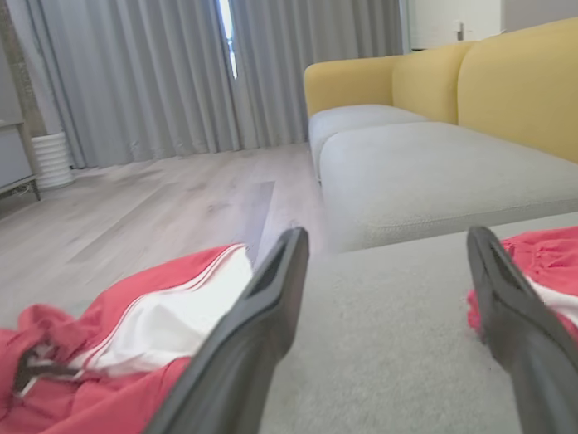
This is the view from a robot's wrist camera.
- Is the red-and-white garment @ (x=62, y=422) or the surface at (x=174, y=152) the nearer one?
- the red-and-white garment @ (x=62, y=422)
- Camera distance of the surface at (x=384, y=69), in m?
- roughly 2.706 m
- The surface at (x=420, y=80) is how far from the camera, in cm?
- roughly 204.2 cm
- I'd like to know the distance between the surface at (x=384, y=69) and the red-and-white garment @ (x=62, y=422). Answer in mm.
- roughly 2815 mm
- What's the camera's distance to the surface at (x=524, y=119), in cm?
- roughly 107.5 cm
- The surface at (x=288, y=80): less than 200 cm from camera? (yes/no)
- no
